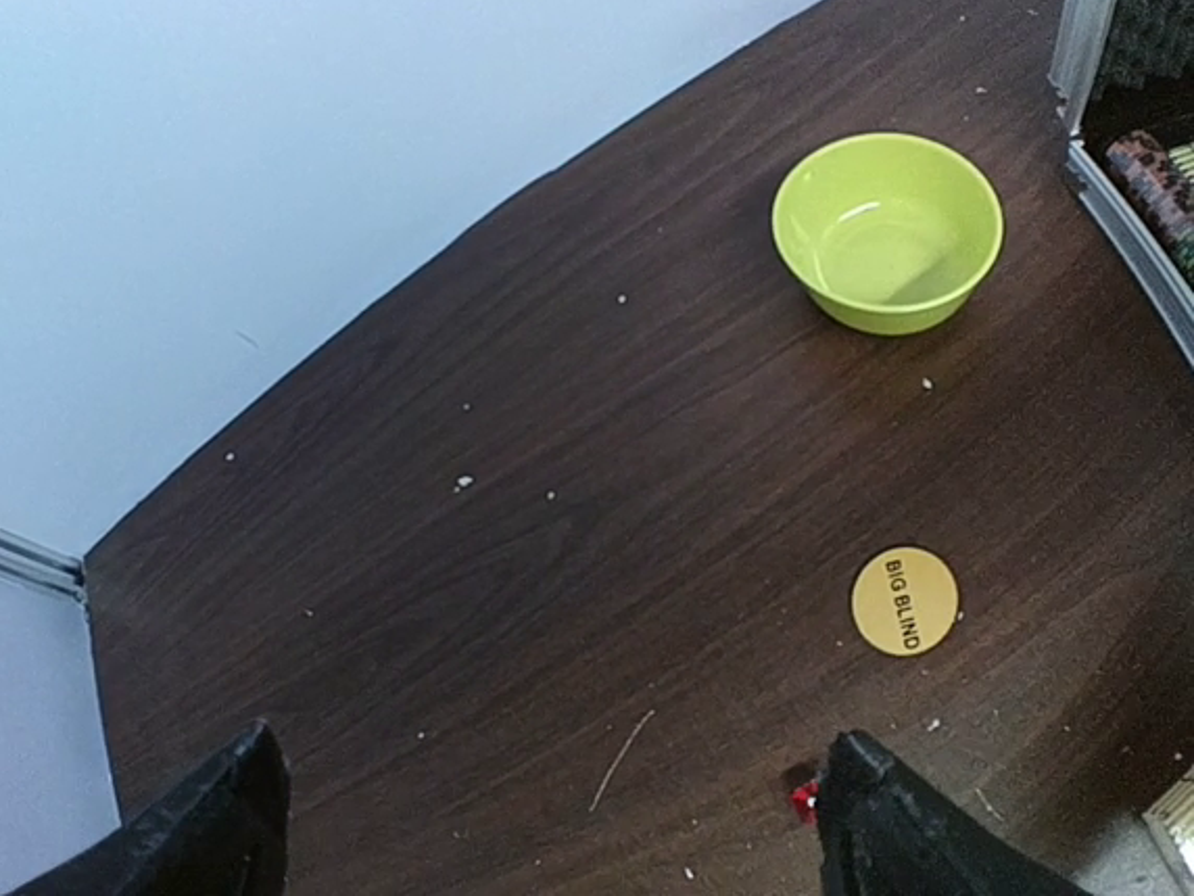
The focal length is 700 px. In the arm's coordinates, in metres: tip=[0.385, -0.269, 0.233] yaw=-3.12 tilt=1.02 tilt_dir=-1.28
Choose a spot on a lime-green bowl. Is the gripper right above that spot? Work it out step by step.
Lime-green bowl: at (886, 218)
Spot straight below the gripper: (750, 781)
Offset right in the picture ~ 0.115 m
Offset up in the picture ~ 0.265 m
Picture right, in the arm's axes = (cos(yaw), sin(yaw)) = (cos(-3.12), sin(-3.12)) = (-1.000, -0.022)
Picture up, in the arm's axes = (-sin(yaw), cos(yaw)) = (0.022, -1.000)
Move = offset right * picture right + offset up * picture up = 0.115 * (-1.000, -0.022) + 0.265 * (0.022, -1.000) = (-0.109, -0.268) m
New position = tip + move = (0.385, -0.269) + (-0.109, -0.268) = (0.276, -0.537) m
Length of the move = sqrt((-0.109)**2 + (-0.268)**2) = 0.289 m
Lined up (within 0.02 m)? 0.289 >= 0.02, so no
